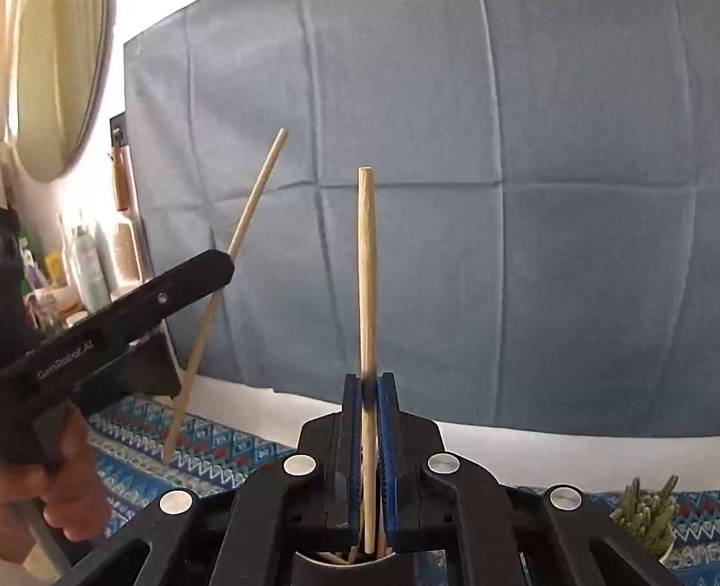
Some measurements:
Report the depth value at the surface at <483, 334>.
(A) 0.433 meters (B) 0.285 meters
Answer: A
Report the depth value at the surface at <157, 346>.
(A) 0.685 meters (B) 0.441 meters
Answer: A
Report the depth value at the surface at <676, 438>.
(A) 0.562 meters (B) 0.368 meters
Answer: B
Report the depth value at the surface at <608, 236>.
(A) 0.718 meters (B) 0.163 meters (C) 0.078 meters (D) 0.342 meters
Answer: D
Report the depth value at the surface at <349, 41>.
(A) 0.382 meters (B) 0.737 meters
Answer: A
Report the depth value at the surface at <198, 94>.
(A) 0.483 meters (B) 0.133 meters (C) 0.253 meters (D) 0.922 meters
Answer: A
